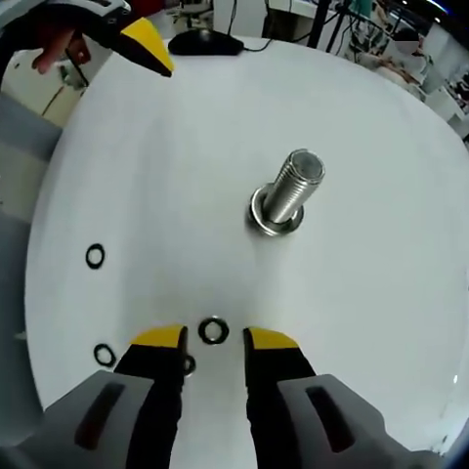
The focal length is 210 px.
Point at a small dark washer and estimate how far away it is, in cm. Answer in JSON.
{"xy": [214, 331], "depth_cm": 12.3}
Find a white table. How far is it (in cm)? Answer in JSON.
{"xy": [375, 323], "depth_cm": 11.6}
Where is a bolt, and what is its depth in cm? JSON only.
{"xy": [286, 191], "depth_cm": 9.3}
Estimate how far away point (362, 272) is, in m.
0.128
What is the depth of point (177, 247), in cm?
13.9
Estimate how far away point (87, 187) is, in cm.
15.7
